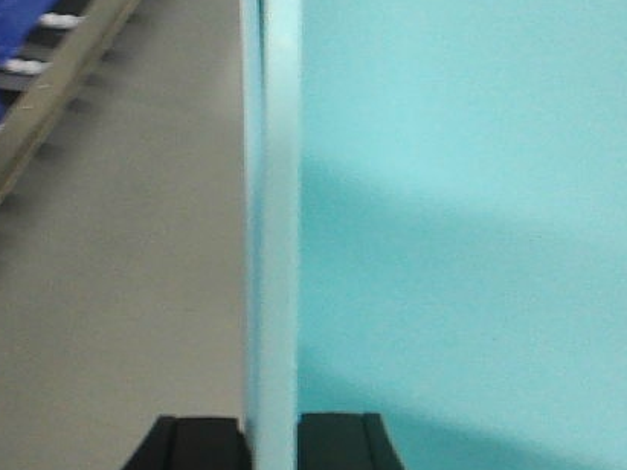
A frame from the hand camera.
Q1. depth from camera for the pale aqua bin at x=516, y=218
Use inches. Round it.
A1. About 8 inches.

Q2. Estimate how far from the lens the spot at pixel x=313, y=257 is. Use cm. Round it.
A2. About 22 centimeters.

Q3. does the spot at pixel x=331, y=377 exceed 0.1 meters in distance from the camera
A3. Yes.

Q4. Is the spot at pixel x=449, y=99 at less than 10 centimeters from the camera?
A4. No.

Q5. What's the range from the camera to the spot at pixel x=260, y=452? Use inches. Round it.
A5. About 4 inches.

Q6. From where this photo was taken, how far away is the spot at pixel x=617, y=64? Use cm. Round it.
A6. About 22 centimeters.

